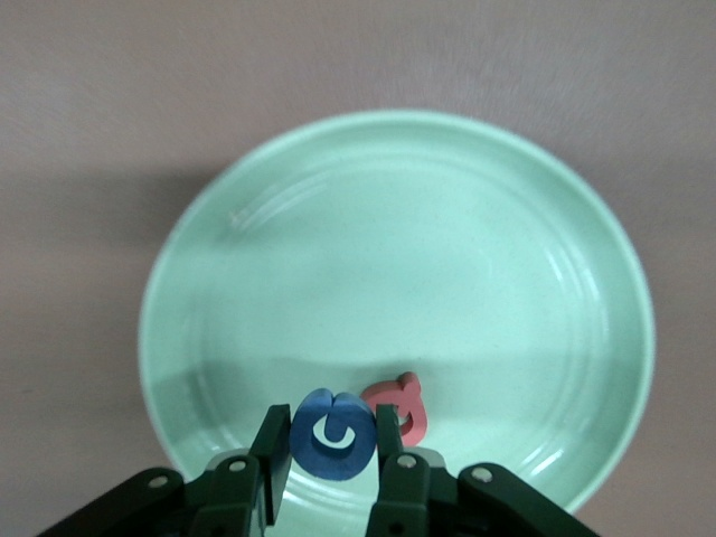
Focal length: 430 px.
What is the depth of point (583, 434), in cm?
18.0
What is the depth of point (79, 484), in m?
0.212
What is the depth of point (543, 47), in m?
0.159
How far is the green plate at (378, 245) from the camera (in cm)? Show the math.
True size ≈ 18.6 cm
Edges: (149, 282), (652, 323)
Size in the image = √((652 - 149)² + (323 - 282)²) = 505 px
Distance = focal length · true size / size in the image = 430 · 18.6 / 505 = 15.8 cm
